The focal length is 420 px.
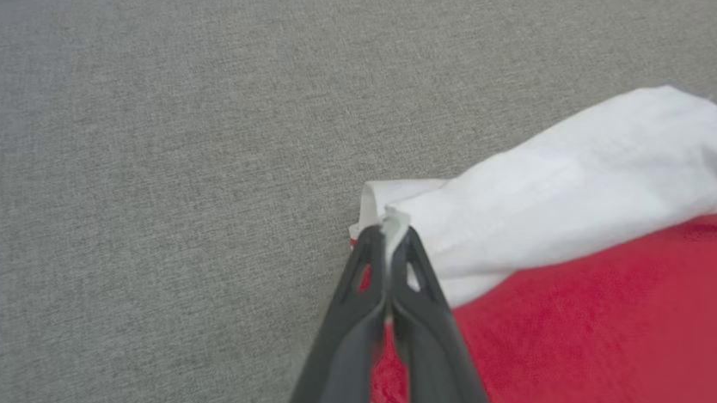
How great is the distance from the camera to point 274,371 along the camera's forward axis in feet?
0.53

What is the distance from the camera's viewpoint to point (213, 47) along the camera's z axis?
0.23 metres

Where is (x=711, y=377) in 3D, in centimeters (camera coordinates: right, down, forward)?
(15.2, 7.6, 16.9)

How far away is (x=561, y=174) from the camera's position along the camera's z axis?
0.13 m

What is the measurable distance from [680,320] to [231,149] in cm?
21.6

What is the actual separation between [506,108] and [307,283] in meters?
0.13

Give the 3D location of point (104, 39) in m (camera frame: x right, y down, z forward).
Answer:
(-0.136, -0.087, 0.227)

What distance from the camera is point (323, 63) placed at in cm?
22.3

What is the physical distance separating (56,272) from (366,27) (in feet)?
0.63

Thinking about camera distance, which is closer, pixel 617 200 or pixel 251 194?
pixel 617 200

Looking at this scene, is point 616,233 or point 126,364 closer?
point 616,233

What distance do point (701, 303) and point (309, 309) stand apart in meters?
0.17

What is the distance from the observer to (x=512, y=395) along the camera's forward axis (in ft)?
0.53

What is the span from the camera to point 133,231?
18.0 centimetres

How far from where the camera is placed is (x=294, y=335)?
16.7 centimetres

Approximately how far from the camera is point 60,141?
0.20m

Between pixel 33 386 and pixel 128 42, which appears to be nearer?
pixel 33 386

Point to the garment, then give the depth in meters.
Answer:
(683, 343), 0.173 meters
